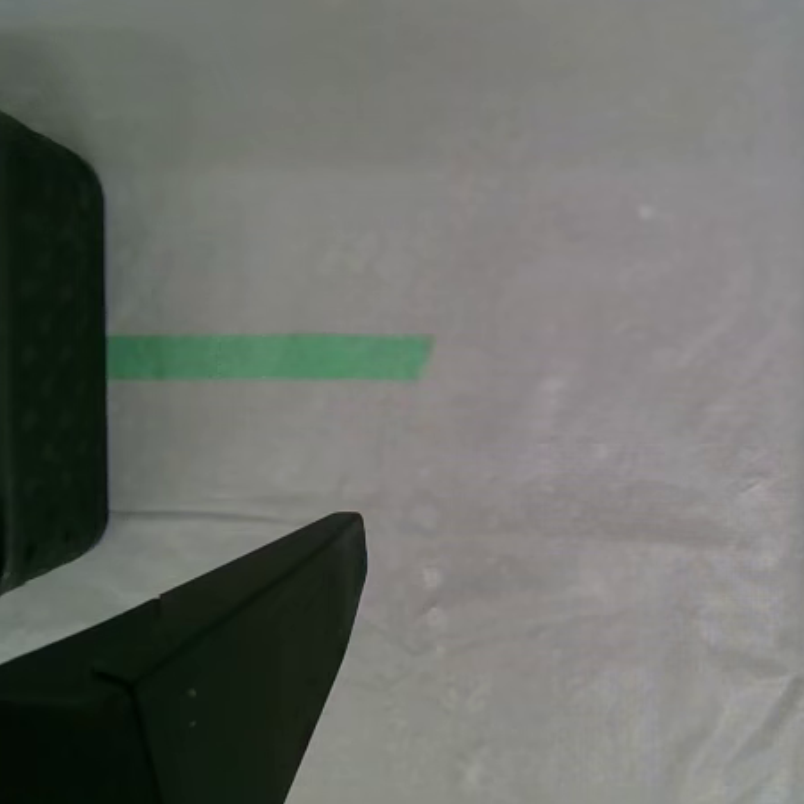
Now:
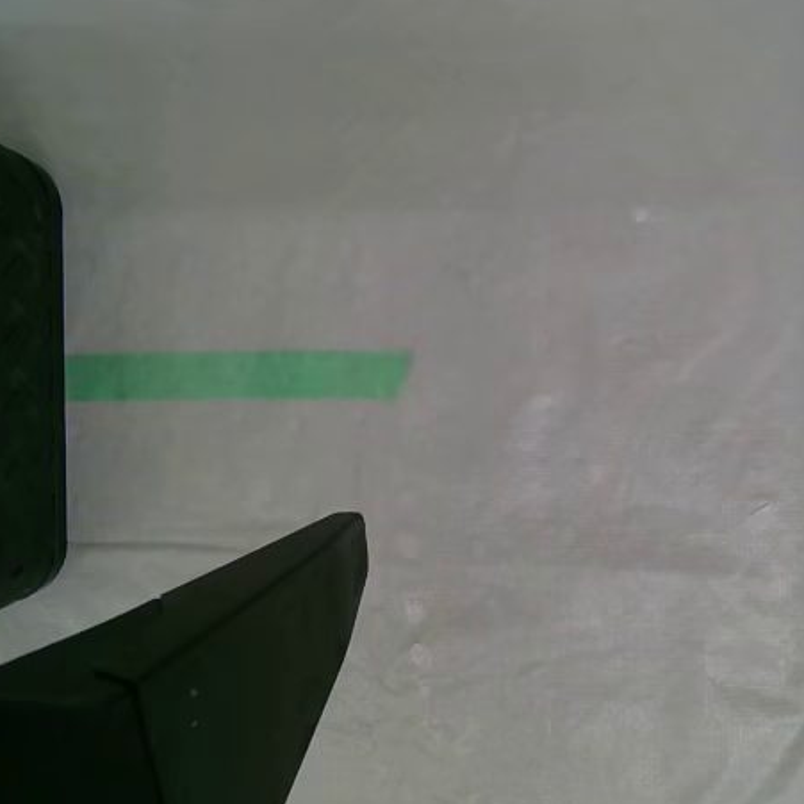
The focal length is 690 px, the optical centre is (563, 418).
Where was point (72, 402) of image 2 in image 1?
[113, 380]
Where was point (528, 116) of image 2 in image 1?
[542, 117]
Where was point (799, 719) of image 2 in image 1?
[786, 679]
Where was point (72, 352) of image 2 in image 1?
[113, 333]
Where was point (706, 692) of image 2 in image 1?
[700, 654]
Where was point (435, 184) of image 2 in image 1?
[454, 180]
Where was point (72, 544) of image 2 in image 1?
[113, 513]
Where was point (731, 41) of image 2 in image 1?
[732, 49]
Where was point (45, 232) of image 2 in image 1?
[90, 221]
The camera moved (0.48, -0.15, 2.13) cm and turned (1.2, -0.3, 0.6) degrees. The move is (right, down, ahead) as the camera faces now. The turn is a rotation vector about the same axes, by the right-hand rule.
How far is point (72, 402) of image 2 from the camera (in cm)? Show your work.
Same point in image 1: (113, 380)
Lens distortion: too large to triangulate
Estimated depth ~ 27.5 cm
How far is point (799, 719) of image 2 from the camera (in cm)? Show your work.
Same point in image 1: (786, 679)
Lens distortion: small
With the camera's turn undone = (786, 679) rotated by (-1.2, 0.3, -0.6) degrees = (795, 694)
Parallax in y = 694 - 719 = -25 px
Pixels from centre = 694 - 418 = 276 px
Depth = (focal length * move down - pixels from centre * move ahead) / parallax = (690 * (-0.15) - 276 * 2.13) / (-25) = (-103.5 - 587.88) / (-25) = -691.38 / (-25) = 27.7 cm
